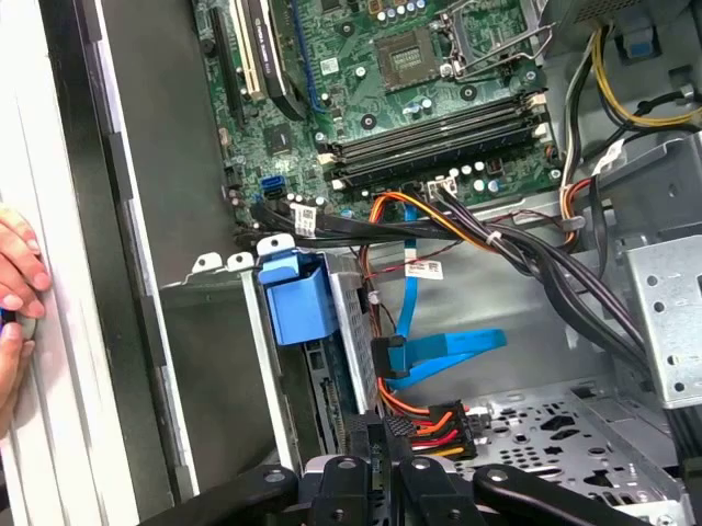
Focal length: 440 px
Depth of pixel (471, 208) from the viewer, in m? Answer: 0.316 metres.
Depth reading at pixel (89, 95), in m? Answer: 0.193 metres.
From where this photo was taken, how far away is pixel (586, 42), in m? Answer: 0.303 metres.
